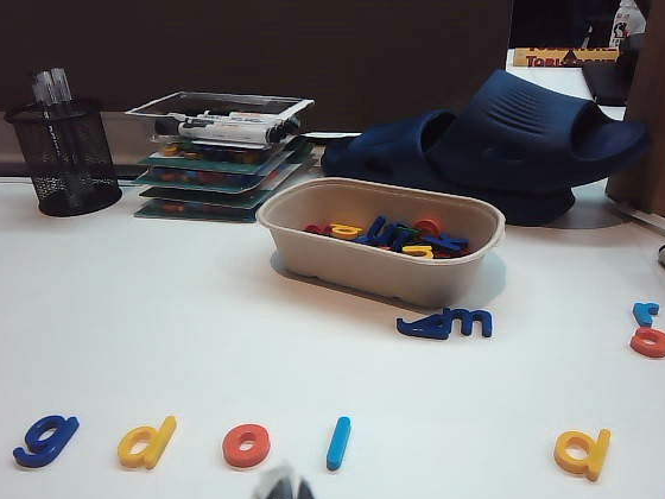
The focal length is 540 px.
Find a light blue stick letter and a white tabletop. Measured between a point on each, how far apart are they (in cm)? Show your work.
Light blue stick letter: pixel (339, 442), depth ≈ 28.1 cm
White tabletop: pixel (133, 321), depth ≈ 39.2 cm
Offset in the image plane ≈ 15.9 cm
Depth offset = 39.2 - 28.1 = 11.1 cm
Distance = sqrt(offset in the image plane^2 + depth offset^2) = sqrt(15.9^2 + 11.1^2) = 19.4 cm
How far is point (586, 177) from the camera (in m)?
0.454
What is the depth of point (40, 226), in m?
0.538
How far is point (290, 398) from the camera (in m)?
0.318
